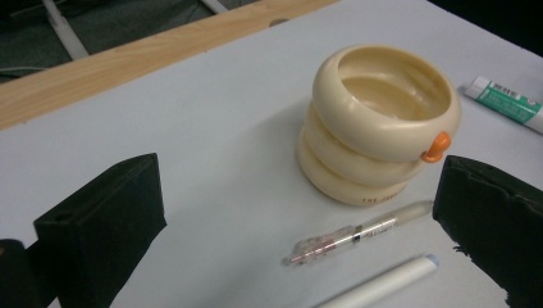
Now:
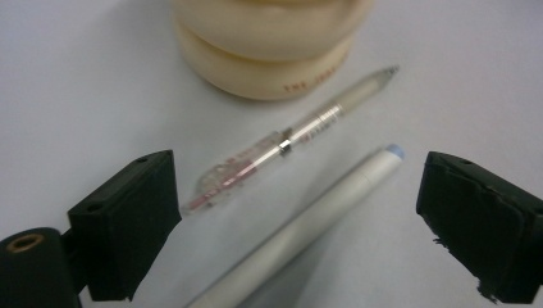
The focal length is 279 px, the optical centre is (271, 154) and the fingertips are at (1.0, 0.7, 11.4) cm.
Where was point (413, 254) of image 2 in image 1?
out of view
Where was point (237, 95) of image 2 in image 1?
[328, 195]
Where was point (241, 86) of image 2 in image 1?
[335, 191]
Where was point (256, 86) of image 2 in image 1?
[344, 193]
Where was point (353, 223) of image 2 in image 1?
[396, 303]
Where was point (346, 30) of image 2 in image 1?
[408, 177]
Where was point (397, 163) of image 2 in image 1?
[433, 269]
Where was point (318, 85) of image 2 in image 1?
[382, 202]
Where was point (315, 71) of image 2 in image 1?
[383, 193]
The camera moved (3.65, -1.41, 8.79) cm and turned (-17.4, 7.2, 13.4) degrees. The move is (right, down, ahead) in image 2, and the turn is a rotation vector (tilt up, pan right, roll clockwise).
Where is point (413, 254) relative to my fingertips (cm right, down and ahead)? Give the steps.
Match in image 1: out of view, so can't triangulate
Depth by eye ≈ 14.0 cm
Right of the camera = (x - centre x) × depth / focal length = (413 - 271) × 14.0 / 279 = 7.1 cm
Down from the camera = (y - centre y) × depth / focal length = (254 - 154) × 14.0 / 279 = 5.0 cm
From the fingertips = (right, down, depth) - fingertips = (7.1, 5.0, 14.0) - (1.0, 0.7, 11.4) = (6.1, 4.3, 2.6) cm
Is that point where the fingertips would close? no
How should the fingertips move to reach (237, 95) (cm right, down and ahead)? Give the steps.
Match in image 1: (328, 195)
Lens distortion: small
With the camera's turn undone = (328, 195) rotated by (17.4, -7.2, -13.4) degrees = (290, 100)
Parallax in x = 290 - 237 = 53 px
Pixels from centre = 290 - 271 = 19 px
Depth = (focal length × move right - pixels from centre × move ahead) / parallax = (279 × 3.65 - 19 × 8.79) / 53 = (1018.35 - 167.01) / 53 = 851.34 / 53 = 16.1 cm
Right of the camera = (x - centre x) × depth / focal length = (237 - 271) × 16.1 / 279 = -2.0 cm
Down from the camera = (y - centre y) × depth / focal length = (95 - 154) × 16.1 / 279 = -3.4 cm
From the fingertips = (right, down, depth) - fingertips = (-2.0, -3.4, 16.1) - (1.0, 0.7, 11.4) = (-3.0, -4.1, 4.7) cm
Is that point where the fingertips would close? no
